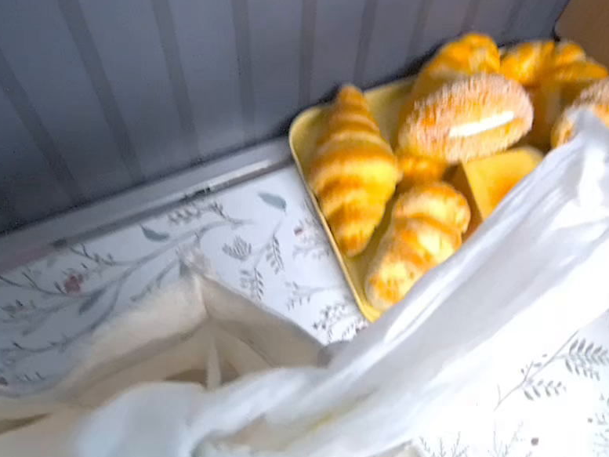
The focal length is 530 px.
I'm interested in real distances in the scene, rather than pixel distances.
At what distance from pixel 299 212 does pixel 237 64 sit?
127mm

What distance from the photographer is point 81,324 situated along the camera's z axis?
419 mm

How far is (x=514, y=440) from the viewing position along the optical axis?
390 millimetres

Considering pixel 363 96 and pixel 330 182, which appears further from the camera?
pixel 363 96

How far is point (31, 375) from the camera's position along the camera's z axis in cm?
39.8

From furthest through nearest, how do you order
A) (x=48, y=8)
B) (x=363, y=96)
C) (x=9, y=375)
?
(x=363, y=96), (x=9, y=375), (x=48, y=8)

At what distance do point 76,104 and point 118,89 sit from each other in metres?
0.03

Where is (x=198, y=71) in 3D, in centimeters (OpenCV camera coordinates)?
(-8.5, -11.5, 43.3)

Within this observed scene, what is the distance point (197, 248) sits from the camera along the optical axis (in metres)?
0.46

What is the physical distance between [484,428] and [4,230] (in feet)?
1.45

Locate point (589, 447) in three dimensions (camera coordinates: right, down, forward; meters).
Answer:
(0.214, 0.155, 0.390)

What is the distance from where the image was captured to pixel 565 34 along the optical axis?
1.907 ft

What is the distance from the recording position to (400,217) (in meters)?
0.43

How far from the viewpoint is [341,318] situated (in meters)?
0.43

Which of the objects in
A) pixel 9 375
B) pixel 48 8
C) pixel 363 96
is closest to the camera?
pixel 48 8

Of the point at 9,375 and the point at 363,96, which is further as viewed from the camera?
the point at 363,96

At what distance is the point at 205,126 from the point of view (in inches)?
19.12

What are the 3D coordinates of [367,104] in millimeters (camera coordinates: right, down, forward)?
(57, -103, 494)

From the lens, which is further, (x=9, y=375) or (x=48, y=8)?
(x=9, y=375)

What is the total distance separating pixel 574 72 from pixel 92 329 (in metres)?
0.47

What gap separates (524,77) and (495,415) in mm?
305

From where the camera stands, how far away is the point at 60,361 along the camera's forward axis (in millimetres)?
404

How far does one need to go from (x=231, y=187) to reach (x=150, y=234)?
84mm
